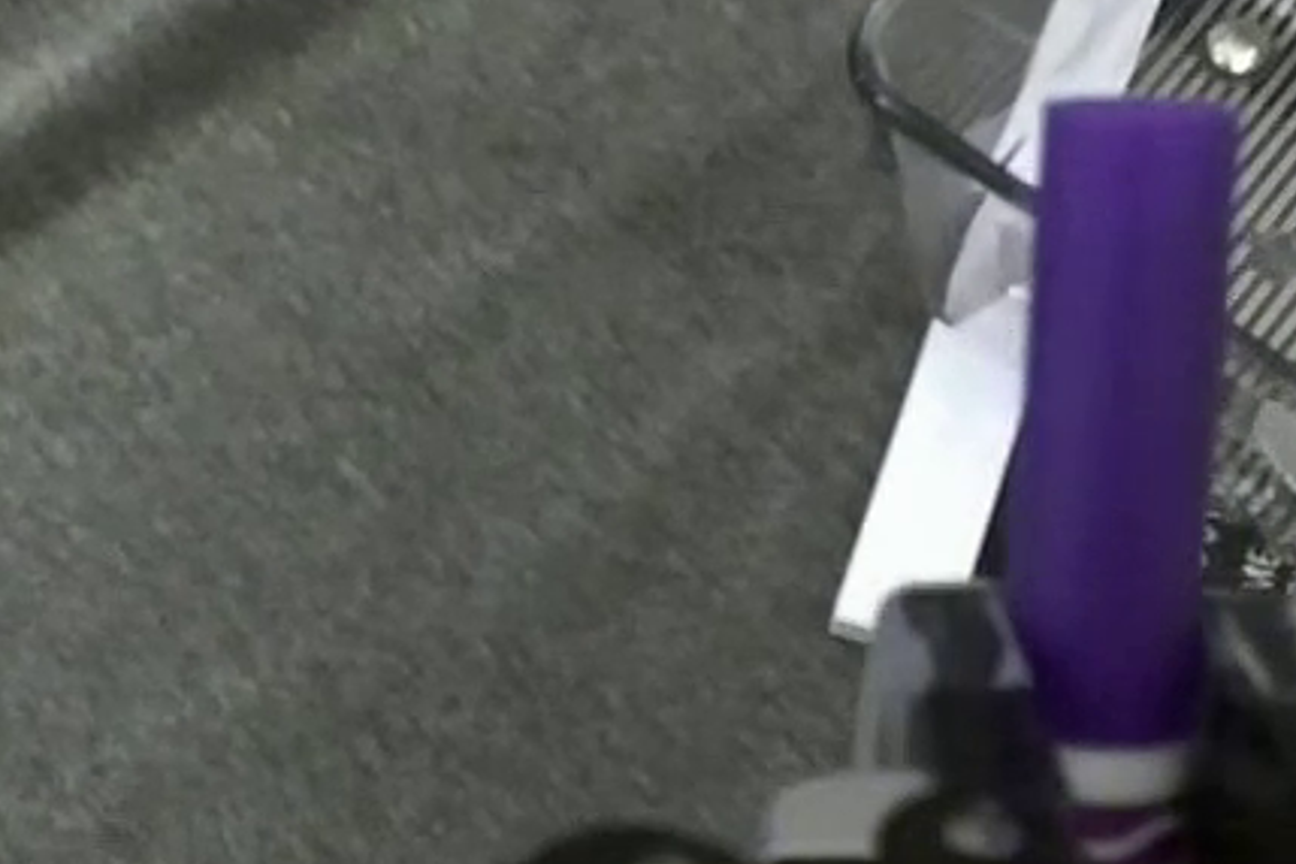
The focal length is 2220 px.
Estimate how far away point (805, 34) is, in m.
0.39
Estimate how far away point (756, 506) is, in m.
0.36
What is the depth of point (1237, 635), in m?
0.16
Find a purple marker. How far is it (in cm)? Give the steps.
Pixel: (1128, 291)
Edges: (1094, 810), (1134, 101)
Span in pixels = sqrt((1134 - 1094)^2 + (810 - 101)^2) = 710 px
True span ≈ 5.0 cm
Depth = focal length * true span / span in pixels = 2220 * 5.0 / 710 = 15.6 cm
